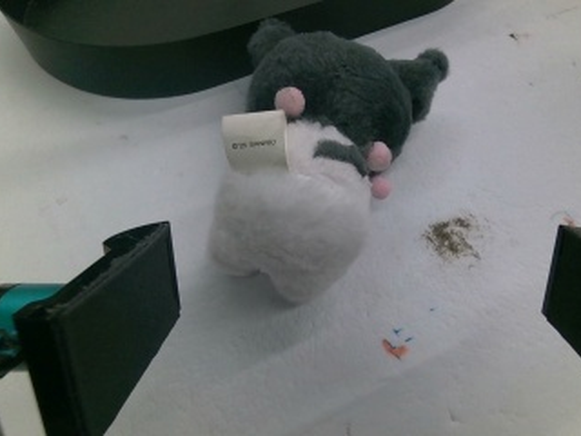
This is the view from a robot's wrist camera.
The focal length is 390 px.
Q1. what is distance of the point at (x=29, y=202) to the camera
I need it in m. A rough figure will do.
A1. About 0.17 m.

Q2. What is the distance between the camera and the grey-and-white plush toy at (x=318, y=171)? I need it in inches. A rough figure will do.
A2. About 4 in.

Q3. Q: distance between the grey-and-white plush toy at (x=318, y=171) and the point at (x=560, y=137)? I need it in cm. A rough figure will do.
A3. About 15 cm.

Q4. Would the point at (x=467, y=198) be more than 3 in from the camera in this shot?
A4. Yes.

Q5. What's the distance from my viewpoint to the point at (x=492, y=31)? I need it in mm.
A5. About 234 mm.

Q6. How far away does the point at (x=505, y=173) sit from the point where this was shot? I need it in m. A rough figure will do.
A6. About 0.18 m.

